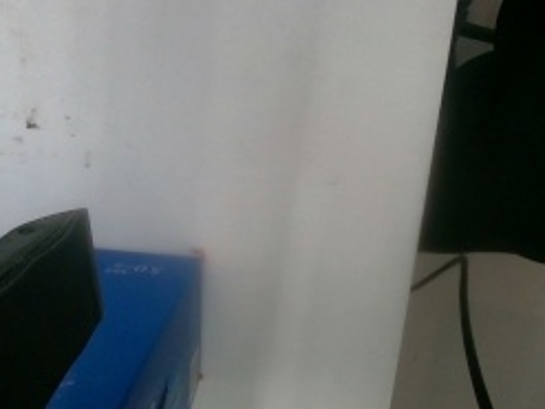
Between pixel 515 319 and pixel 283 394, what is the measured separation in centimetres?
87.9

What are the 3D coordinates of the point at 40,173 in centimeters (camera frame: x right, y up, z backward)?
(-15.3, 2.0, -32.0)

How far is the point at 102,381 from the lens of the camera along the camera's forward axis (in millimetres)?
196

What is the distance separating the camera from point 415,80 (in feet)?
0.959

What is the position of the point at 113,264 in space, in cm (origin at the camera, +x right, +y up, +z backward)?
(-10.2, -3.8, -30.9)

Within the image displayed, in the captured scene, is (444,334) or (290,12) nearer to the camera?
(290,12)

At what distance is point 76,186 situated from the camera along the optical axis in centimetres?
32.1

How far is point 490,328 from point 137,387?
3.374 ft

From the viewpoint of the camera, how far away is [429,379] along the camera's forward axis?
1.081 meters

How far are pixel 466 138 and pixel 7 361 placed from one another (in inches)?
16.52

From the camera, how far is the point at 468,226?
42.9cm

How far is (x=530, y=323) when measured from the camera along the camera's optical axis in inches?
41.14

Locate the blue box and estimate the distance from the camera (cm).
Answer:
[137,332], 23.4 cm

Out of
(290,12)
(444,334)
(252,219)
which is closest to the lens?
(290,12)

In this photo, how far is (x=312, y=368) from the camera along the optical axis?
346mm

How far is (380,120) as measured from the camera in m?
0.300

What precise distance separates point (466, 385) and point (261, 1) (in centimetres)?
106.6

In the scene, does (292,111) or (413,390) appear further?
(413,390)
